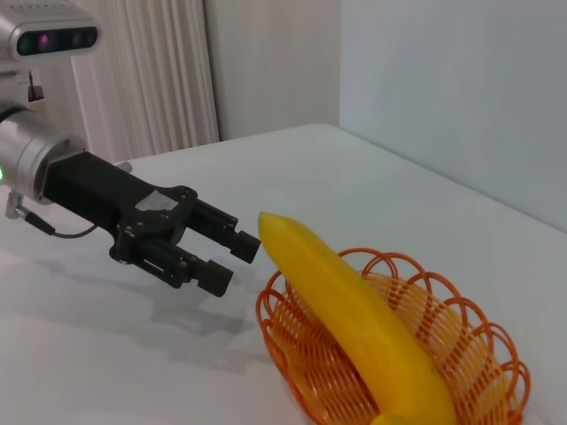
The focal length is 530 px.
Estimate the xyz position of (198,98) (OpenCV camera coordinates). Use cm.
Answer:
(-25.2, -31.8, 148.7)

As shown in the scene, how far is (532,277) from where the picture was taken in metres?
0.417

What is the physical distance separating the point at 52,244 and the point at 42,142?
18.5 centimetres

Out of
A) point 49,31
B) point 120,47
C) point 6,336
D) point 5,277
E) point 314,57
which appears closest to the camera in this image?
point 49,31

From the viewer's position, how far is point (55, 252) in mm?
492

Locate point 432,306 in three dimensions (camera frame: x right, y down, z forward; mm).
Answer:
(92, 60, 346)

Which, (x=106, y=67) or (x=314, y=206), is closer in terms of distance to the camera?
(x=314, y=206)

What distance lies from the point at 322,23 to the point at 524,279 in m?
0.625

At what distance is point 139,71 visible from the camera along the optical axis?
4.577ft

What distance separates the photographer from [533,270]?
1.398 ft

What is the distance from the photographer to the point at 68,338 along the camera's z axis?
380 millimetres

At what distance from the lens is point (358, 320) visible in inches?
12.28

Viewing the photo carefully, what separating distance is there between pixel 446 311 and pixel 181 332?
0.181 m

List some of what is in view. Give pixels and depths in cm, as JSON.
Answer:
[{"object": "white ribbed curtain", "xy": [159, 80], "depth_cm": 142.4}]

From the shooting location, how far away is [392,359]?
0.292 m

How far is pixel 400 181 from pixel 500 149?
0.112 m

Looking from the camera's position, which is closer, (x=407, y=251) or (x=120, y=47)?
(x=407, y=251)

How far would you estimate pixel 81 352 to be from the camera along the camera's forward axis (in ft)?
1.199
